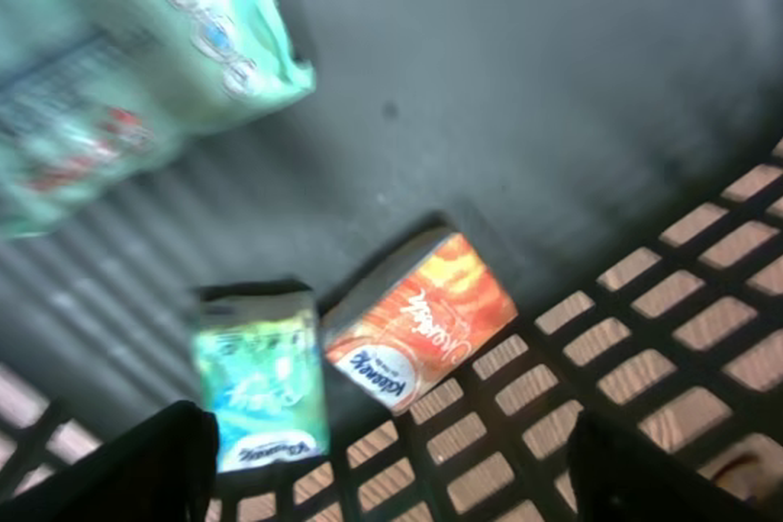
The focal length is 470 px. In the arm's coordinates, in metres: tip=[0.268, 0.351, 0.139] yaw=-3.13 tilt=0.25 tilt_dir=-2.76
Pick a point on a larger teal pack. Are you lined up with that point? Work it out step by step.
Larger teal pack: pixel (96, 87)
Spot straight below the gripper: (320, 241)
Error right in the image ≈ -0.069 m
Error up in the image ≈ 0.064 m
Image right, in the arm's axes = (cos(yaw), sin(yaw)) = (cos(-3.13), sin(-3.13)) = (-1.000, -0.012)
Image up, in the arm's axes = (-sin(yaw), cos(yaw)) = (0.012, -1.000)
Move = error right × image right + error up × image up = -0.069 × (-1.000, -0.012) + 0.064 × (0.012, -1.000) = (0.070, -0.063) m
New position = tip + move = (0.268, 0.351) + (0.070, -0.063) = (0.338, 0.288) m
Distance to move = √(0.070² + (-0.063)²) = 0.094 m
Lined up (within 0.02 m)? 0.094 ≥ 0.02, so no
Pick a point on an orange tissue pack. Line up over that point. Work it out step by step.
Orange tissue pack: pixel (419, 318)
Spot straight below the gripper: (320, 241)
Error right in the image ≈ 0.039 m
Error up in the image ≈ -0.028 m
Image right, in the arm's axes = (cos(yaw), sin(yaw)) = (cos(-3.13), sin(-3.13)) = (-1.000, -0.012)
Image up, in the arm's axes = (-sin(yaw), cos(yaw)) = (0.012, -1.000)
Move = error right × image right + error up × image up = 0.039 × (-1.000, -0.012) + (-0.028) × (0.012, -1.000) = (-0.039, 0.028) m
New position = tip + move = (0.268, 0.351) + (-0.039, 0.028) = (0.229, 0.379) m
Distance to move = √((-0.039)² + 0.028²) = 0.048 m
Lined up before the move (within 0.02 m)? 0.048 ≥ 0.02, so no
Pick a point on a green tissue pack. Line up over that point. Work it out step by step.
Green tissue pack: pixel (258, 380)
Spot straight below the gripper: (320, 241)
Error right in the image ≈ -0.030 m
Error up in the image ≈ -0.049 m
Image right, in the arm's axes = (cos(yaw), sin(yaw)) = (cos(-3.13), sin(-3.13)) = (-1.000, -0.012)
Image up, in the arm's axes = (-sin(yaw), cos(yaw)) = (0.012, -1.000)
Move = error right × image right + error up × image up = -0.030 × (-1.000, -0.012) + (-0.049) × (0.012, -1.000) = (0.029, 0.049) m
New position = tip + move = (0.268, 0.351) + (0.029, 0.049) = (0.297, 0.400) m
Distance to move = √(0.029² + 0.049²) = 0.057 m
Lined up before the move (within 0.02 m)? 0.057 ≥ 0.02, so no
